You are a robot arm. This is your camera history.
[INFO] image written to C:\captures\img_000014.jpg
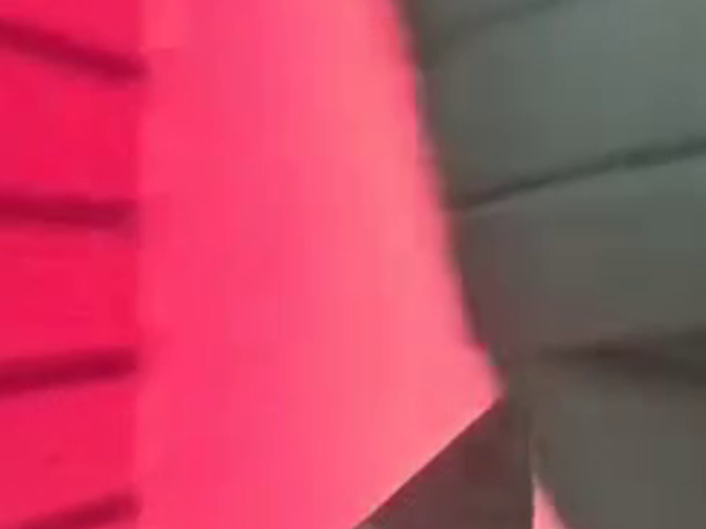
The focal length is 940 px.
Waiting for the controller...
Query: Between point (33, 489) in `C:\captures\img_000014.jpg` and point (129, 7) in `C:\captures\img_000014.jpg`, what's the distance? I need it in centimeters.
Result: ~10.5 centimetres
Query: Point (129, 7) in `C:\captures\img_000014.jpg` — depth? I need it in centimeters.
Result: ~22.3 centimetres
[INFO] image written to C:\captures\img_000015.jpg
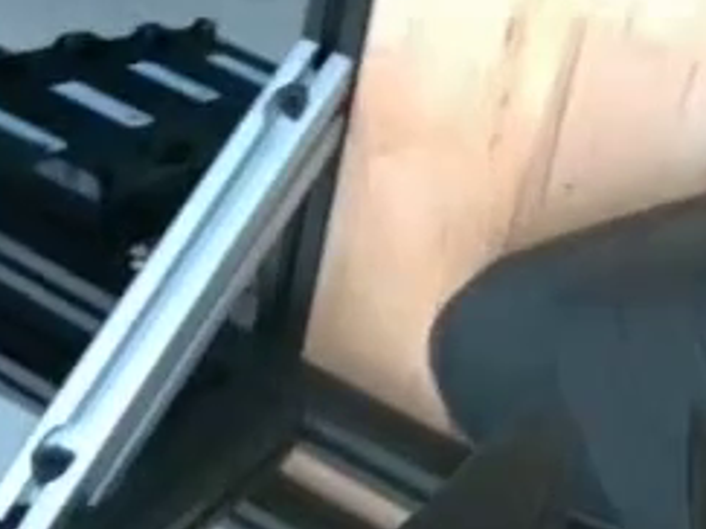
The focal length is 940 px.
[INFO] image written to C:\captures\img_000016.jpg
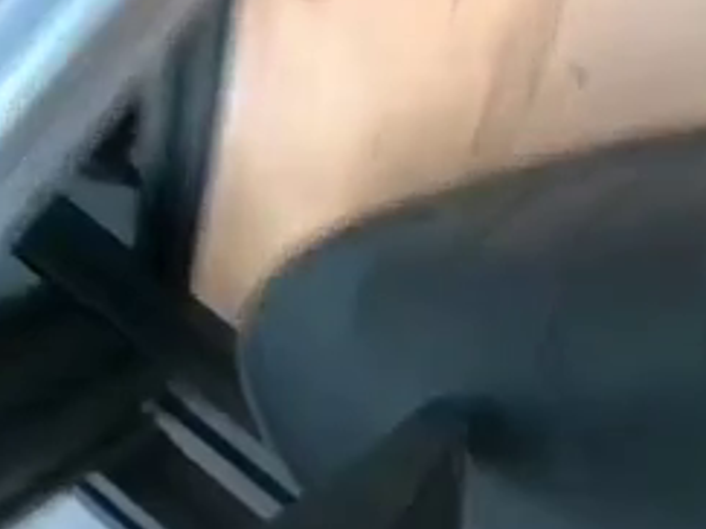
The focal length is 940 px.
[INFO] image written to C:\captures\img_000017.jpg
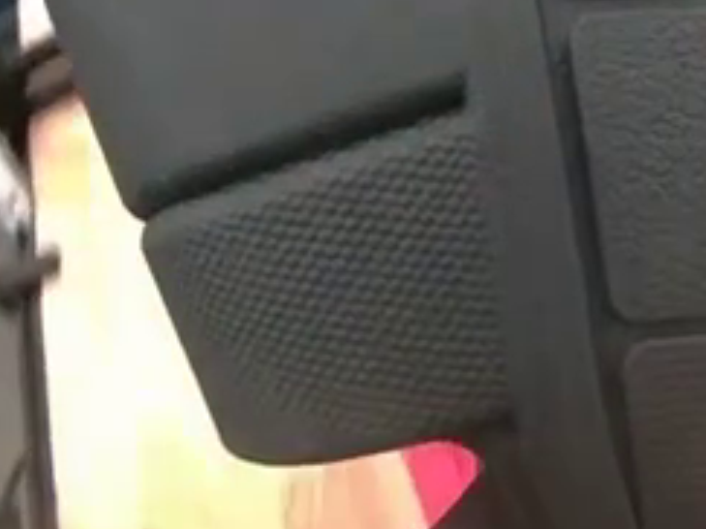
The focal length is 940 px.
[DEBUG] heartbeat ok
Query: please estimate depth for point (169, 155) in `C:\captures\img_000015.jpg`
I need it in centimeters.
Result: ~37.9 centimetres
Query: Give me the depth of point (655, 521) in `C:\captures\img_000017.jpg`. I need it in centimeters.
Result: ~7.3 centimetres
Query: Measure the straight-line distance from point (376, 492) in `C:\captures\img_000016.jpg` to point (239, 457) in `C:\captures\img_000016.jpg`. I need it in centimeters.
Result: ~14.8 centimetres
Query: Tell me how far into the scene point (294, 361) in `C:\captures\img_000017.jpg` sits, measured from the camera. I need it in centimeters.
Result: ~8.0 centimetres
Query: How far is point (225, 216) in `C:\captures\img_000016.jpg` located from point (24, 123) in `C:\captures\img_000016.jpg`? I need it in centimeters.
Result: ~5.1 centimetres
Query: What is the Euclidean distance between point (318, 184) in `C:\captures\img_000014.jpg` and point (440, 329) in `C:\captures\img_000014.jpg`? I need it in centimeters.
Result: ~4.3 centimetres
